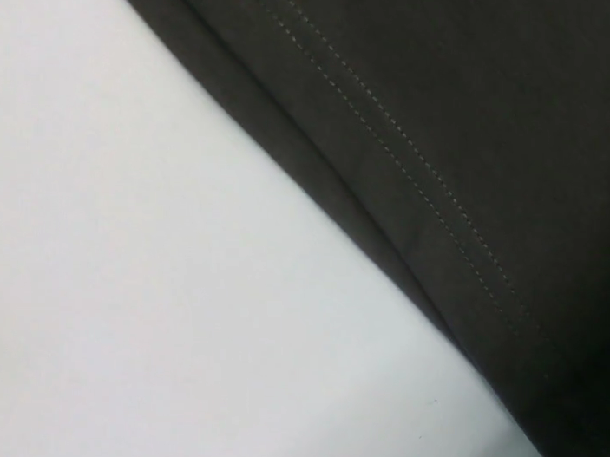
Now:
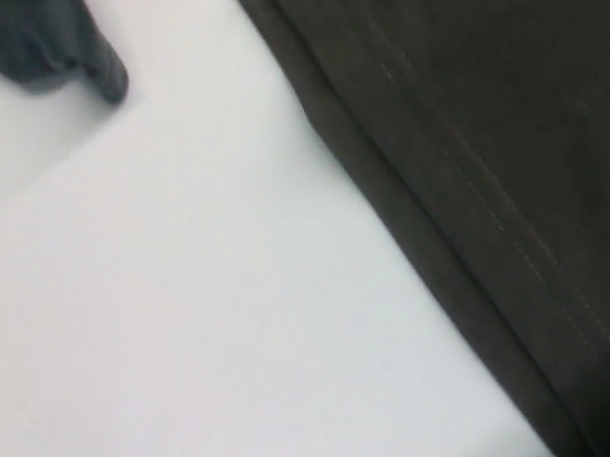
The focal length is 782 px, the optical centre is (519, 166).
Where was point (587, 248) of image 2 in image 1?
[345, 11]
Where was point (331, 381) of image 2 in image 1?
[89, 166]
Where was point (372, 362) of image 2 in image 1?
[131, 144]
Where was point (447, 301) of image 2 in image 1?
[203, 75]
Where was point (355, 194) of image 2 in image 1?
out of view
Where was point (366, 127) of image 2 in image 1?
out of view
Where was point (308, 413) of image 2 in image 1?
[68, 200]
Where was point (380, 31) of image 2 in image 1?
out of view
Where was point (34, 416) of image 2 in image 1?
out of view
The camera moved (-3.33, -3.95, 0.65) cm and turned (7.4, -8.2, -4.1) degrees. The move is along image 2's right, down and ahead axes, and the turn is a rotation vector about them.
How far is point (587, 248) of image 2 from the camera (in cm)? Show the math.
Same point in image 1: (345, 11)
Lens distortion: small
Without the rotation = (345, 11) rotated by (-7.4, 8.2, 4.1) degrees = (469, 108)
Disparity in y = 108 - 248 = -140 px
Pixels from centre = 108 - 166 = -58 px
Depth = (focal length · move down - pixels from centre · move ahead) / disparity = (782 · (-3.95) - (-58) · 0.65) / (-140) = (-3088.9 - (-37.7)) / (-140) = -3051.2 / (-140) = 21.8 cm
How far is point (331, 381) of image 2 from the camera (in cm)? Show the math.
Same point in image 1: (89, 166)
Lens distortion: small
Without the rotation = (89, 166) rotated by (-7.4, 8.2, 4.1) degrees = (221, 239)
Disparity in y = 239 - 381 = -142 px
Pixels from centre = 239 - 166 = 73 px
Depth = (focal length · move down - pixels from centre · move ahead) / disparity = (782 · (-3.95) - 73 · 0.65) / (-142) = (-3088.9 - 47.45) / (-142) = -3136.35 / (-142) = 22.1 cm
